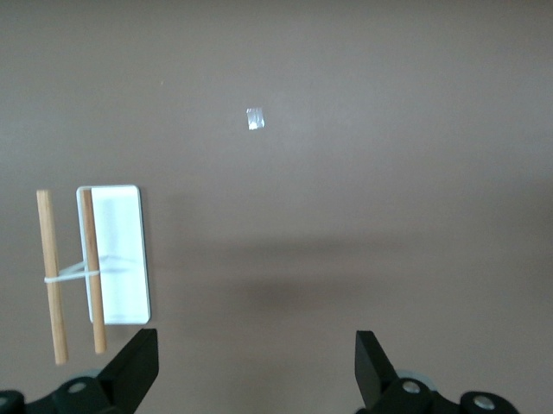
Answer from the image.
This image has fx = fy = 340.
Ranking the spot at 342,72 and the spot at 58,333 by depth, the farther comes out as the spot at 342,72.
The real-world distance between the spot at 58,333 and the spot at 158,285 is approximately 15.9 centimetres.
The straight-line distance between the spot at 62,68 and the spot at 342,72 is 45.9 centimetres.
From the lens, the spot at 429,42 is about 51.5 centimetres away.
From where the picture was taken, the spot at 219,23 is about 52.9 centimetres away.
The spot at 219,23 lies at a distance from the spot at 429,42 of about 32.9 centimetres.
